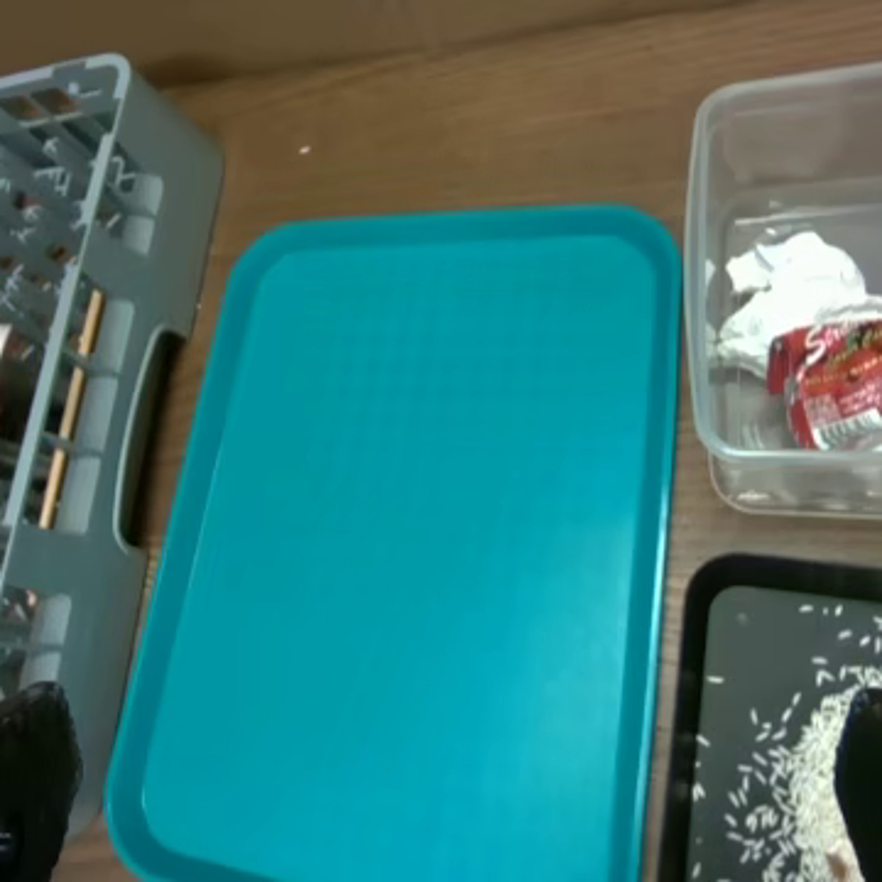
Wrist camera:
Before grasping the teal tray located at (393, 694), does the gripper need to go left?
=> yes
What lateral correction lines the TCP up with the red-and-white wrapper located at (866, 376)? A rough figure will do.
=> right by 188 millimetres
Project the fingertip-to-red-and-white wrapper located at (866, 376) vector onto the approach axis: how long is it? A rough figure will do.
=> 273 millimetres
Ignoring left-right and up-down, how far ahead of the fingers along the gripper's axis is the teal tray located at (393, 694)? A rough figure will do.
=> 265 millimetres
